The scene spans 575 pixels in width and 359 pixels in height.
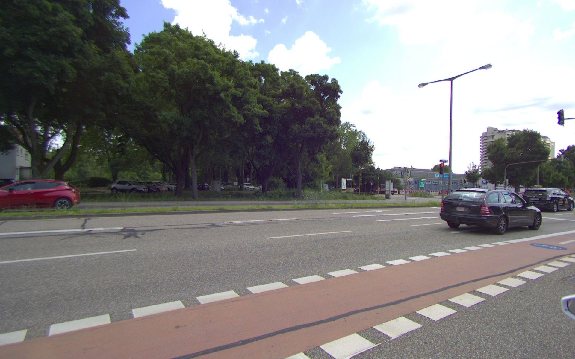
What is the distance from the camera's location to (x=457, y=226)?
33.8 ft

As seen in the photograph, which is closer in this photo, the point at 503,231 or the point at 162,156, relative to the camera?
the point at 503,231

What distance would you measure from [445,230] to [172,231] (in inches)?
319

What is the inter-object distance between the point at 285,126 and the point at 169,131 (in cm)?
1183

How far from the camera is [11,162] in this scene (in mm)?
40036

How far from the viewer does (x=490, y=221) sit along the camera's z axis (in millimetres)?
9339

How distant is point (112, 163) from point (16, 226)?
49.2 meters

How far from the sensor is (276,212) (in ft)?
42.1

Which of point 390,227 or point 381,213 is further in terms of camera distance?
point 381,213

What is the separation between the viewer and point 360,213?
43.9 ft

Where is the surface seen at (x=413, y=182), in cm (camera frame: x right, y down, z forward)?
(2594, 28, 6187)

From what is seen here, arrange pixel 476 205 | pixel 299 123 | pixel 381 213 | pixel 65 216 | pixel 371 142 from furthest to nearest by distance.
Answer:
pixel 371 142
pixel 299 123
pixel 381 213
pixel 65 216
pixel 476 205

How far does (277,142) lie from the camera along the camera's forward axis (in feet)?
96.4

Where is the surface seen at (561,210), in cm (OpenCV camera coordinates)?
(1712, 173, 1859)

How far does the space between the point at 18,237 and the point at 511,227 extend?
568 inches

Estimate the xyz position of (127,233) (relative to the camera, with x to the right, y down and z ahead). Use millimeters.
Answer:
(-4070, 1248, 7395)

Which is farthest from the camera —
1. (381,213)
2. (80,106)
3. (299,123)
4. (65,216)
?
(299,123)

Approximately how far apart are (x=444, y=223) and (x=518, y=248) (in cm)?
358

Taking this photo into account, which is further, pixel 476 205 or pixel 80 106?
pixel 80 106

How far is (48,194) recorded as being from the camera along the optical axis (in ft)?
44.8

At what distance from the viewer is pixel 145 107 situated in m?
23.0

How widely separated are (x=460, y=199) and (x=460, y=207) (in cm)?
38

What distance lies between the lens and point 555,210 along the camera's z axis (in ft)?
59.1
